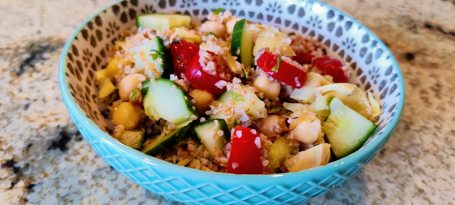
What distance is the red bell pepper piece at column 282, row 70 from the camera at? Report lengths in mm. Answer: approx. 146 mm
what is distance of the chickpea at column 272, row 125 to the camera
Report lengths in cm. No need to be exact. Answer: approx. 14 cm
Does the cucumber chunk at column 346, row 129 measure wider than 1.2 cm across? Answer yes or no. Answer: yes
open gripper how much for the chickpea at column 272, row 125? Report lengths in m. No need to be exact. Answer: approx. 0.01 m
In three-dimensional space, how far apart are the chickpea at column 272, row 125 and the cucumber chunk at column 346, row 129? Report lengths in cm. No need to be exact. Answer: approx. 3 cm
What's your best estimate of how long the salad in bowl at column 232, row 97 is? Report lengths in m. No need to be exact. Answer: approx. 0.12 m
